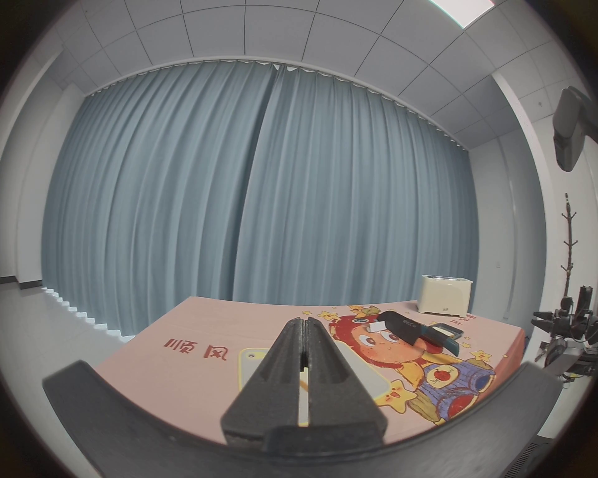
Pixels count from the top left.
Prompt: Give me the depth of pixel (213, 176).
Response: 103.5cm

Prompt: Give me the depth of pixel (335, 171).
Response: 121.8cm

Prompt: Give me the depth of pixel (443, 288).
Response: 52.2cm

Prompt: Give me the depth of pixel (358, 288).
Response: 124.1cm

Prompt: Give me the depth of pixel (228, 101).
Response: 107.6cm

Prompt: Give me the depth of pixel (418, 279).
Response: 135.2cm

